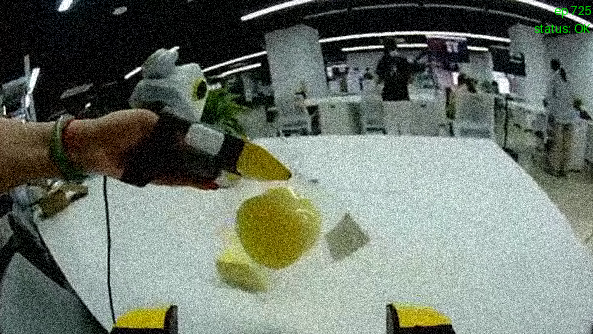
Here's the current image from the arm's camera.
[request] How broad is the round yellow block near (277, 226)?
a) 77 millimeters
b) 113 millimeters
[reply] a
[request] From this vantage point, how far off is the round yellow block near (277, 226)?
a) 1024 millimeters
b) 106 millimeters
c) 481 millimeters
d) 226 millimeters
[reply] d
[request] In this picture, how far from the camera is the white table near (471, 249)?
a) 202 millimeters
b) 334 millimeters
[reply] b
